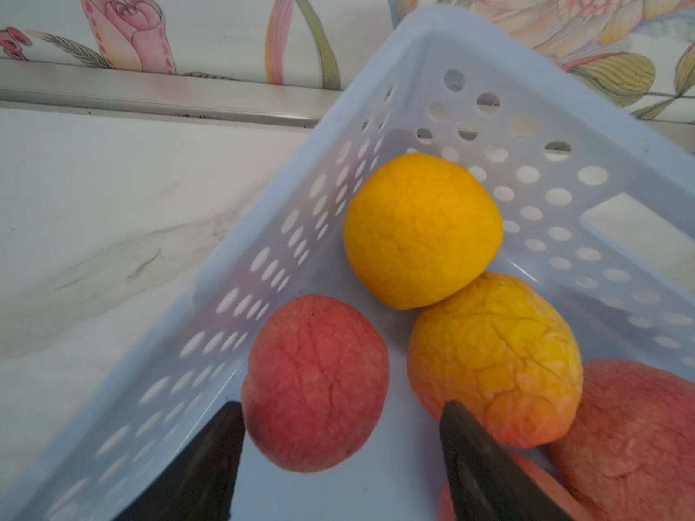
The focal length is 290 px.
### Looking at this photo, what's the depth of the spot at 364,403?
about 9.8 centimetres

### Looking at this photo, what's the depth of the round red peach seen at 313,383?
about 9.2 centimetres

### Looking at this photo, what's the depth of the spot at 37,248?
about 15.0 centimetres

### Looking at this photo, what's the depth of the spot at 572,233?
about 12.6 centimetres

### Looking at this photo, what's the depth of the spot at 334,183?
about 10.6 centimetres

### Looking at this photo, what's the depth of the spot at 565,423?
about 10.1 centimetres

### Depth to the spot at 93,260, please.
about 15.1 centimetres

### Any idea how far the spot at 572,233 is from the round red peach seen at 313,383?
about 12.2 centimetres

